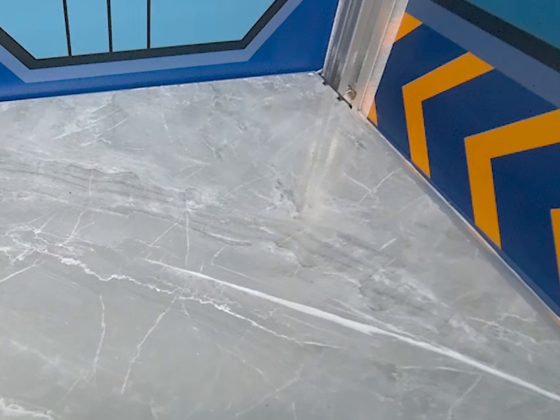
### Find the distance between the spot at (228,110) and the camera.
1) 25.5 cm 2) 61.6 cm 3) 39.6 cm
3) 39.6 cm

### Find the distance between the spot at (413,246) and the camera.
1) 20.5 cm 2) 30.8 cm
2) 30.8 cm

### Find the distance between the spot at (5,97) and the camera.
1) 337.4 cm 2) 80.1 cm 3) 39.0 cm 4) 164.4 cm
3) 39.0 cm

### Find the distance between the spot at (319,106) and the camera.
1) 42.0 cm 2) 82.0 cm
1) 42.0 cm

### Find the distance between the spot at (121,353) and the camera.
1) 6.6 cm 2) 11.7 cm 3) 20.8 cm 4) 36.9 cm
3) 20.8 cm

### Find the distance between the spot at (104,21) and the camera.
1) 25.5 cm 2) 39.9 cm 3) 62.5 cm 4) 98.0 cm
2) 39.9 cm

